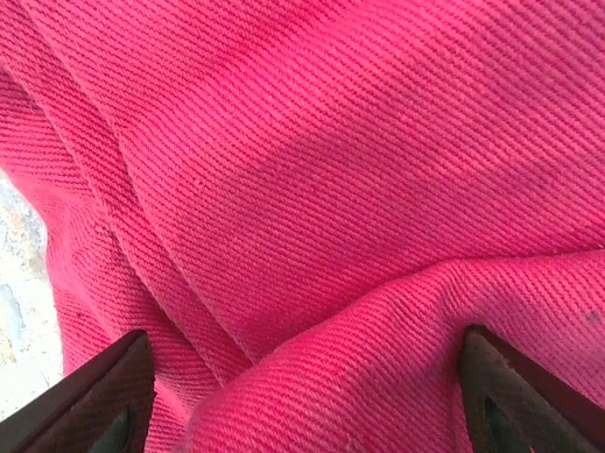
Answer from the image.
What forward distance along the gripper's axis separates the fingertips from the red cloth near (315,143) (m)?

0.012 metres or so.

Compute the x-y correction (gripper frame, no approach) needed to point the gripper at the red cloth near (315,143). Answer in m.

It's 0.001 metres right and 0.042 metres up in the gripper's frame.

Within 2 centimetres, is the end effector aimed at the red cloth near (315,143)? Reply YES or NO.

NO.

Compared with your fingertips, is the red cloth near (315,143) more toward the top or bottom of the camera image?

The red cloth near (315,143) is closer to the top edge than the fingertips.

